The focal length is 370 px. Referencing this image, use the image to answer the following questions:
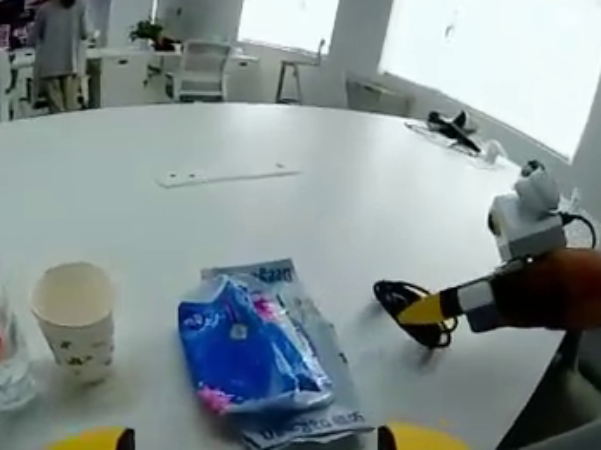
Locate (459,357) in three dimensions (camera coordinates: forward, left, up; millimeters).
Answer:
(373, -188, -145)

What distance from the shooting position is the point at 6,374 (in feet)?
0.57

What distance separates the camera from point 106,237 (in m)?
0.41

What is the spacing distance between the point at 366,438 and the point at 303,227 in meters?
0.34

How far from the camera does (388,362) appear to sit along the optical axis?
344 millimetres

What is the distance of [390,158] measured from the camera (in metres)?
1.02

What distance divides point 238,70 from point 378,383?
3.63 m

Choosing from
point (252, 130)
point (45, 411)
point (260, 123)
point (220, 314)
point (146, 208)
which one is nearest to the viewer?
point (45, 411)

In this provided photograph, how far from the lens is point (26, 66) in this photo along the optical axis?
2.21m

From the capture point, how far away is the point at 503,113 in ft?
7.54

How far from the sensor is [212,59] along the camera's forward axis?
10.152ft

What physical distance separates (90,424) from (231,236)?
308 millimetres

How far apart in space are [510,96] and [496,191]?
1677 millimetres

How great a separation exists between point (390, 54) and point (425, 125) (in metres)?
1.45

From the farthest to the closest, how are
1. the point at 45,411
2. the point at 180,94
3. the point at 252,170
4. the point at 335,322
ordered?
the point at 180,94
the point at 252,170
the point at 335,322
the point at 45,411

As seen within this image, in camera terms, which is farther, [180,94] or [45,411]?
[180,94]

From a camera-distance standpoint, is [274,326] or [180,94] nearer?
[274,326]

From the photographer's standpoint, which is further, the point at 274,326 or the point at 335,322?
the point at 335,322

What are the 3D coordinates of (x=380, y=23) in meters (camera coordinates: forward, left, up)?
(2.850, -0.745, 1.802)

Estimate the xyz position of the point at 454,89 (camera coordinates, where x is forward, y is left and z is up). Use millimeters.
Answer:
(2561, -1223, 1087)

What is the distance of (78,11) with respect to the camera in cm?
199.6

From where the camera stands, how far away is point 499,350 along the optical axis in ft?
1.30

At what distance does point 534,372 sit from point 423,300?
223mm
